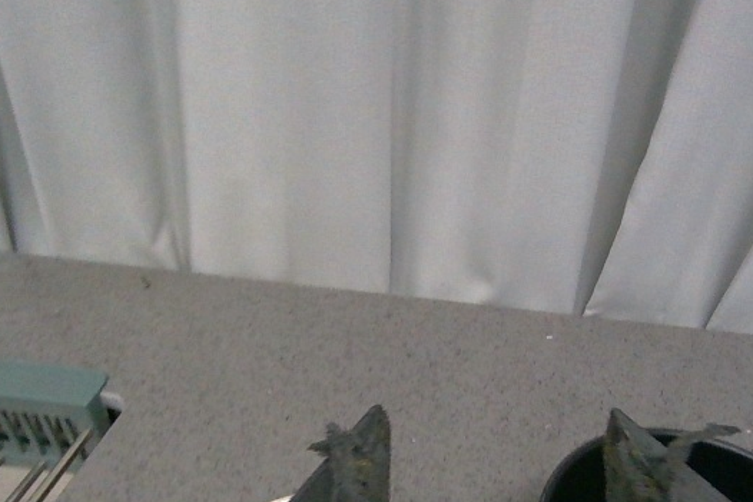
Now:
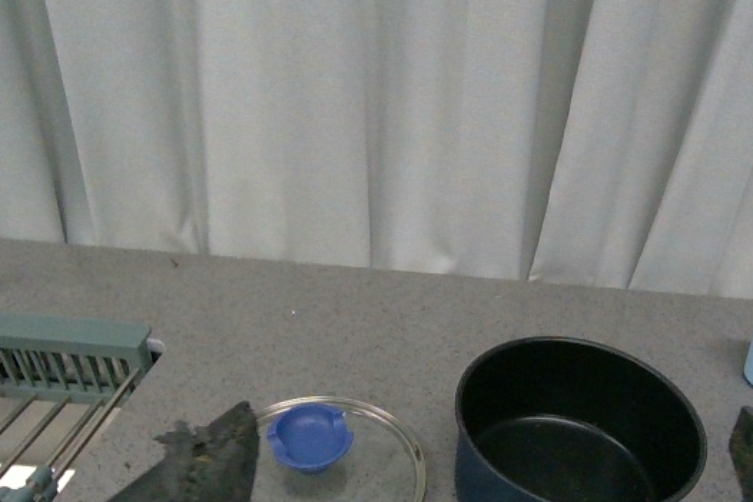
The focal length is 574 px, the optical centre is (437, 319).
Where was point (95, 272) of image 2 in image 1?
[44, 294]
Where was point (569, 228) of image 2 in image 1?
[642, 254]
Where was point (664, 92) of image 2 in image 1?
out of view
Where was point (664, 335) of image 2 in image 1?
out of view
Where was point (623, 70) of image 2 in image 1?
[739, 54]
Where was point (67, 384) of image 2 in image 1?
[0, 441]
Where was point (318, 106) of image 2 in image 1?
[331, 91]
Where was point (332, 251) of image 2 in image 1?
[343, 272]
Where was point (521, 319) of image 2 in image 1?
[582, 370]
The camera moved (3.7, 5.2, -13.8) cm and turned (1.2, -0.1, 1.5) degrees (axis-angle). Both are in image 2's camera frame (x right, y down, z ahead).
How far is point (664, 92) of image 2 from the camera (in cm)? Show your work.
In image 1: out of view, so can't triangulate
Estimated depth: about 59.2 cm
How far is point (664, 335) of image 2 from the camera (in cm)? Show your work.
In image 1: out of view, so can't triangulate
Estimated depth: about 63.7 cm
